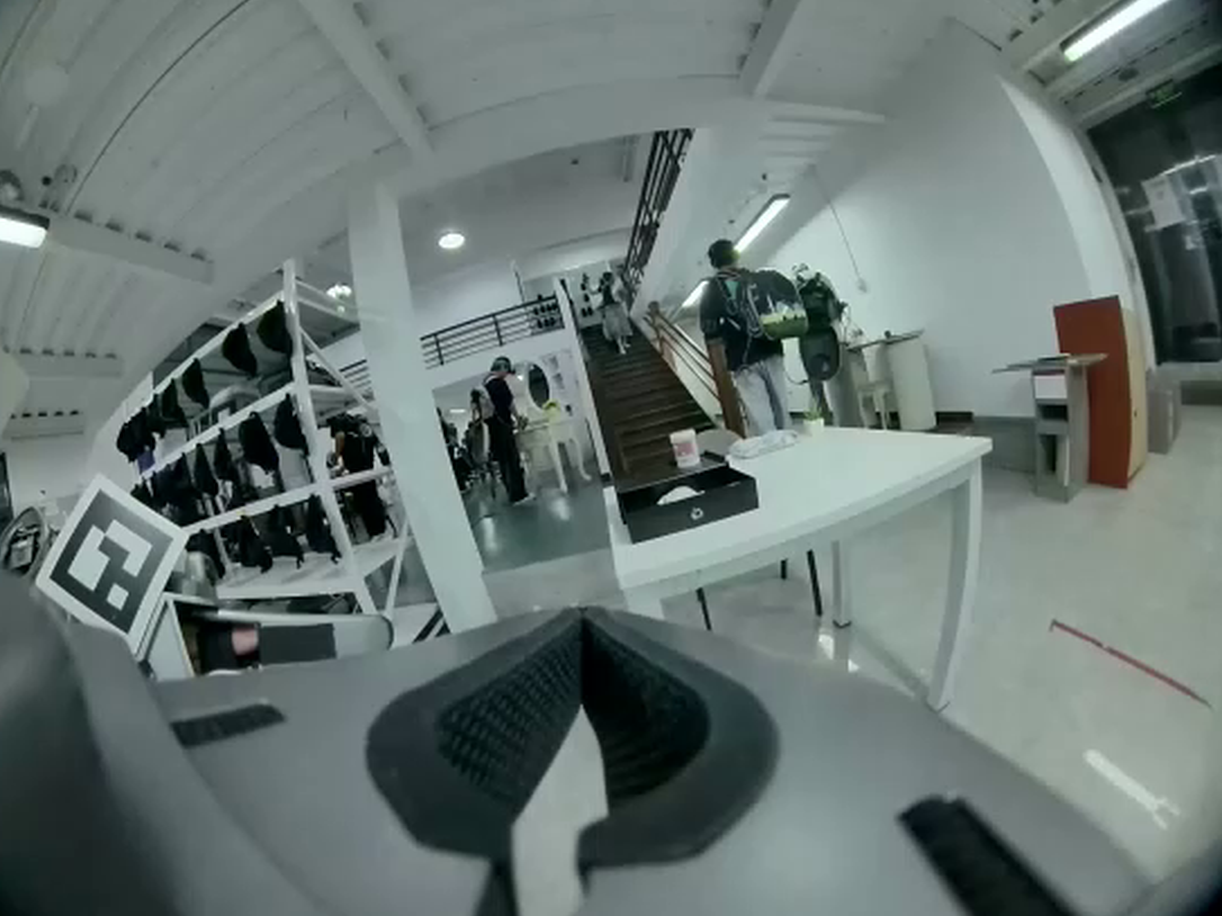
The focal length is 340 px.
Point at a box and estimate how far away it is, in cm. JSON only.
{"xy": [685, 505], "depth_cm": 56.5}
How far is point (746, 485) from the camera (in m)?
0.565
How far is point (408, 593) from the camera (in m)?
2.140
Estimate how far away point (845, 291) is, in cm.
270.3
